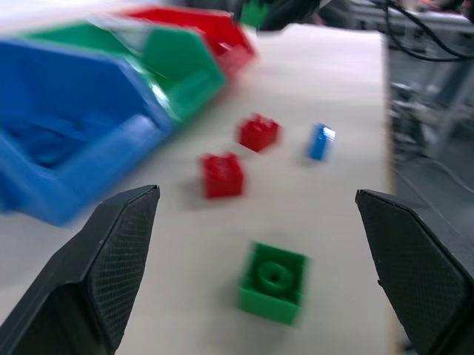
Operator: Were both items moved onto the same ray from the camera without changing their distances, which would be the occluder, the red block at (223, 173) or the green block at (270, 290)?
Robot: the green block
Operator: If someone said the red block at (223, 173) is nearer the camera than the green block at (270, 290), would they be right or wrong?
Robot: wrong
